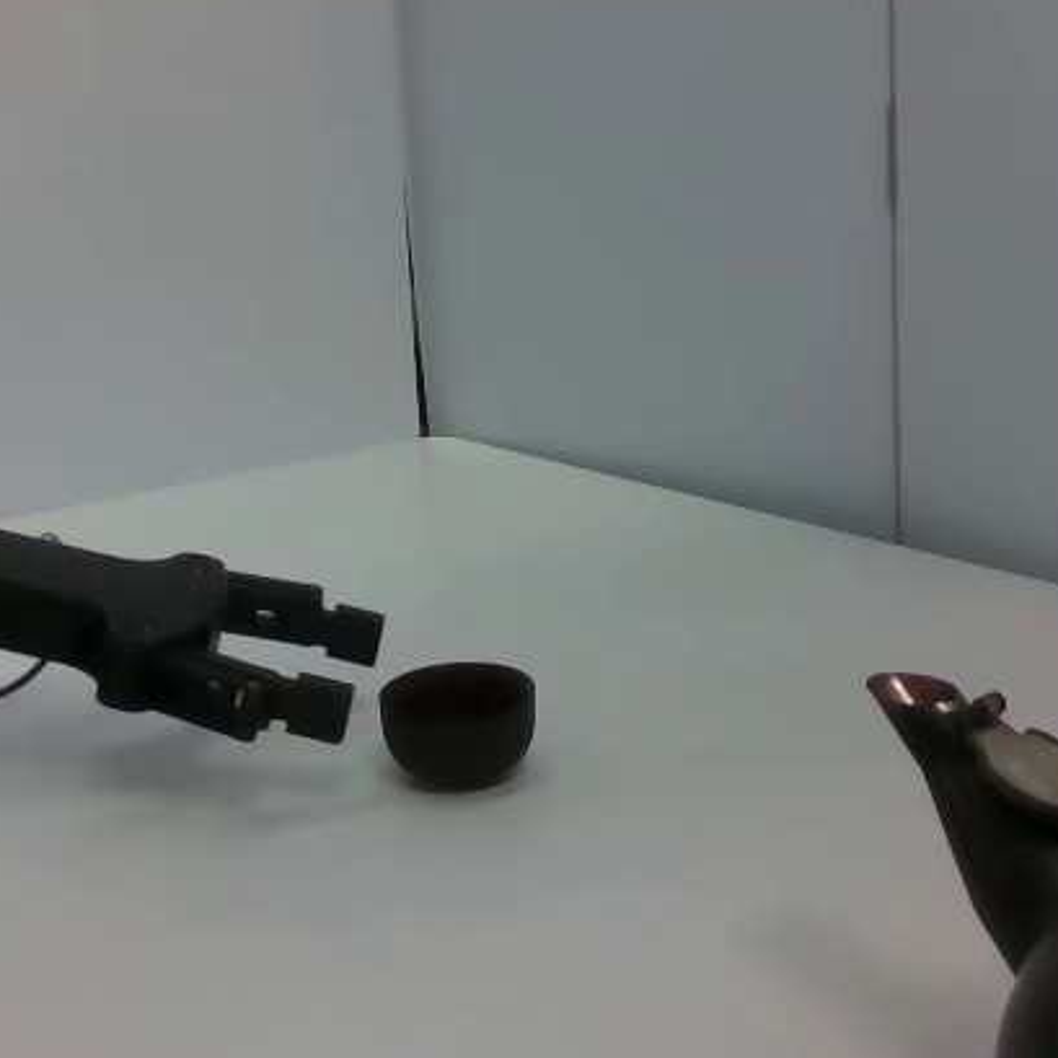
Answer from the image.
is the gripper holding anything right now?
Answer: No, it's empty.
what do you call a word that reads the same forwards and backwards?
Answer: A palindrome
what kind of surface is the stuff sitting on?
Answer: It's a plain, smooth white tabletop with pale panels behind it.
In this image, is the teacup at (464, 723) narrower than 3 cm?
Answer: no
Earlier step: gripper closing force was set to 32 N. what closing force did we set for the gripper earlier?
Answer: The gripper closing force was set to 32 N.
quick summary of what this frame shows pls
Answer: A black two-finger gripper reaches in from the left beside a small dark cup on a white table, with part of a dark teapot-like spouted vessel at the right edge.
